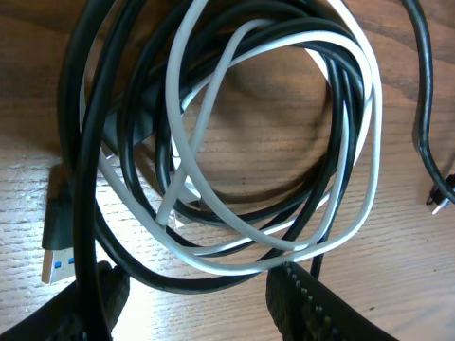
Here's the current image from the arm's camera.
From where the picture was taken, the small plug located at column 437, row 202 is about 194 millimeters away.
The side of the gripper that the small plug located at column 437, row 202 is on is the right.
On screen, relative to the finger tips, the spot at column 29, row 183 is higher.
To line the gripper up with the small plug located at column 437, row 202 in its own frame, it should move 153 millimeters right and 31 millimeters down.
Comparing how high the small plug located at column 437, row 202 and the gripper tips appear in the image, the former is higher.
